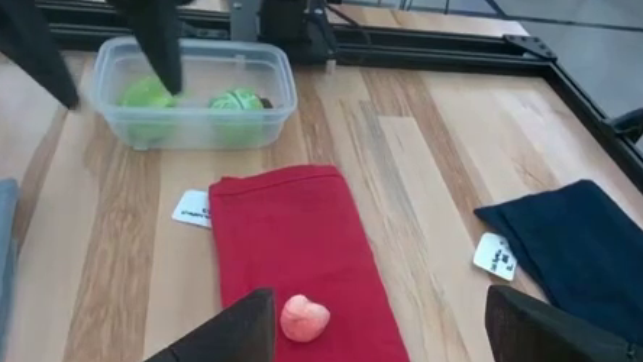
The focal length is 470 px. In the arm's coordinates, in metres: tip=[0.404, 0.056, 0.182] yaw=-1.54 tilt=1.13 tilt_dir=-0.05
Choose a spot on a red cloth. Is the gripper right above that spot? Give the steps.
Red cloth: pixel (288, 233)
Going straight down, the gripper lands: below the image
Gap right in the image ~ -0.015 m
Gap up in the image ~ 0.188 m
Image right, in the arm's axes = (cos(yaw), sin(yaw)) = (cos(-1.54), sin(-1.54)) = (0.031, -1.000)
Image up, in the arm's axes = (-sin(yaw), cos(yaw)) = (1.000, 0.031)
Move = gap right * image right + gap up * image up = -0.015 * (0.031, -1.000) + 0.188 * (1.000, 0.031) = (0.188, 0.021) m
Target = tip + move = (0.404, 0.056) + (0.188, 0.021) = (0.592, 0.077) m
Distance to move = sqrt(0.188**2 + 0.021**2) = 0.189 m
Lined up (within 0.02 m)? 0.189 >= 0.02, so no
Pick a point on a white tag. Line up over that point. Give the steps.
White tag: pixel (496, 258)
Going straight down, the gripper lands: below the image
Gap right in the image ~ 0.162 m
Gap up in the image ~ 0.194 m
Image right, in the arm's axes = (cos(yaw), sin(yaw)) = (cos(-1.54), sin(-1.54)) = (0.031, -1.000)
Image up, in the arm's axes = (-sin(yaw), cos(yaw)) = (1.000, 0.031)
Move = gap right * image right + gap up * image up = 0.162 * (0.031, -1.000) + 0.194 * (1.000, 0.031) = (0.199, -0.156) m
Target = tip + move = (0.404, 0.056) + (0.199, -0.156) = (0.603, -0.100) m
Distance to move = sqrt(0.199**2 + (-0.156)**2) = 0.253 m
Lined up to begin with (within 0.02 m)? 0.253 >= 0.02, so no
